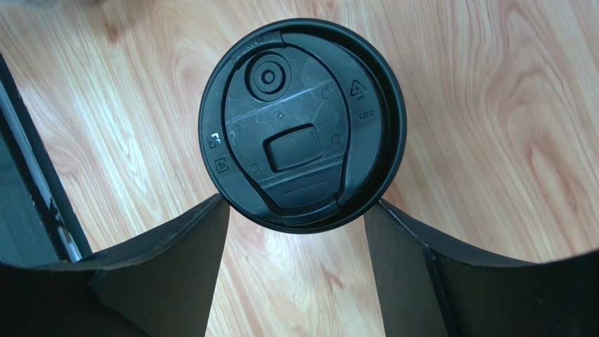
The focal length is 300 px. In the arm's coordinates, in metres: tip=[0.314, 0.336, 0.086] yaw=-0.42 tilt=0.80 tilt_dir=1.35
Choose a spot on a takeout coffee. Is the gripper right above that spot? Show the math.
Takeout coffee: pixel (301, 123)
Going straight down, the gripper lands at: (294, 202)
Gap right in the image: about 0.009 m
Gap up in the image: about 0.037 m
Image right, in the arm's axes = (cos(yaw), sin(yaw)) = (cos(-0.42), sin(-0.42)) = (0.913, -0.408)
Image up, in the arm's axes = (-sin(yaw), cos(yaw)) = (0.408, 0.913)
Move = gap right * image right + gap up * image up = 0.009 * (0.913, -0.408) + 0.037 * (0.408, 0.913) = (0.023, 0.030) m
New position = tip + move = (0.314, 0.336) + (0.023, 0.030) = (0.337, 0.366) m
Length of the move = sqrt(0.023^2 + 0.030^2) = 0.038 m
Lined up (within 0.02 m)? 0.038 >= 0.02, so no
